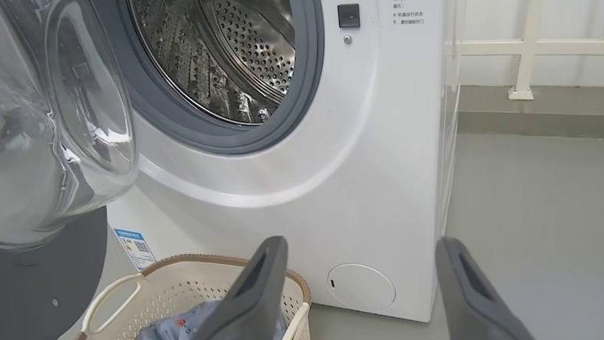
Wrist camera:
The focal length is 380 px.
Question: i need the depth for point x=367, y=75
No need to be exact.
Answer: ~15 in

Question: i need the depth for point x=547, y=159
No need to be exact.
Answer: ~36 in

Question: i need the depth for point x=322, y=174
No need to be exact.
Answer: ~19 in

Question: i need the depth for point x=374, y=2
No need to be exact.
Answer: ~14 in

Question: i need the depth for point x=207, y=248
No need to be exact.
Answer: ~25 in

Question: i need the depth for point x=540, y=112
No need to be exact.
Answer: ~40 in

